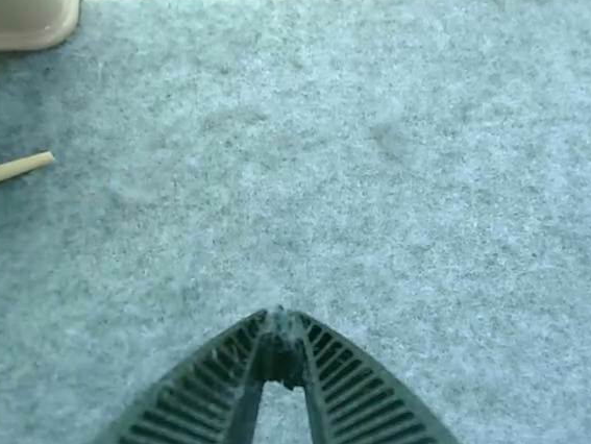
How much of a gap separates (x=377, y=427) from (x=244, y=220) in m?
0.107

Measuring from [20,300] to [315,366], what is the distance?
113 millimetres

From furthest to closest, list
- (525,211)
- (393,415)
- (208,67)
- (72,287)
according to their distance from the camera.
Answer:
(208,67)
(525,211)
(72,287)
(393,415)

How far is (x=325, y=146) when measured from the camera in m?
0.195

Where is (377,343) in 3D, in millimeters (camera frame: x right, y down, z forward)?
(29, 43, 163)

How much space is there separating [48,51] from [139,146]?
63 millimetres

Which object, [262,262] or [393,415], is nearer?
[393,415]

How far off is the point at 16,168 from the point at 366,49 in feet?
0.506

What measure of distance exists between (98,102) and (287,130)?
0.255ft

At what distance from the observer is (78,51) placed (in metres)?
0.208

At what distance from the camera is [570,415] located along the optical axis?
0.157 m

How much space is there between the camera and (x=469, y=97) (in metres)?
0.211

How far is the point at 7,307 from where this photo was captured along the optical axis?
0.529 feet

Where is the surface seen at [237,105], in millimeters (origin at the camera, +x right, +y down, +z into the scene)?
(-25, -49, 201)

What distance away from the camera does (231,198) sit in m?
0.183

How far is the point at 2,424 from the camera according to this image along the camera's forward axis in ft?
0.482

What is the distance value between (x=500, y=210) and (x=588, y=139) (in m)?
0.059

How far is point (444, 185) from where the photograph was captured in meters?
0.191

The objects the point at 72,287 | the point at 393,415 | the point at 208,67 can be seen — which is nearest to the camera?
the point at 393,415

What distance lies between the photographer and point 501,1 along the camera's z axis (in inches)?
9.34

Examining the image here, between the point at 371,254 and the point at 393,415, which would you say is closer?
the point at 393,415

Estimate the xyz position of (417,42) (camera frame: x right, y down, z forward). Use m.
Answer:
(0.058, -0.085, 0.222)

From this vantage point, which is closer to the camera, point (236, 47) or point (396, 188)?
point (396, 188)
